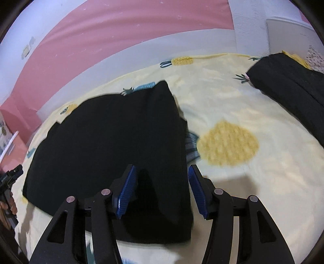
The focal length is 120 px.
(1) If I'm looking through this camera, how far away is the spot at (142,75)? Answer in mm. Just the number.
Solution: 550
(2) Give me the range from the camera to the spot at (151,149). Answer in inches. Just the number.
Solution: 6.4
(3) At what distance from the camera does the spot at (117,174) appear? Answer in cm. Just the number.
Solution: 14.6
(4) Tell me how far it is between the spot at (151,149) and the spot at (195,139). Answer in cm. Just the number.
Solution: 9.9
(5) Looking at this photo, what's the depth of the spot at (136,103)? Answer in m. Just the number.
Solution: 0.238
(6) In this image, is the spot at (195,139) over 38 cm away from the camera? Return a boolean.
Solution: False
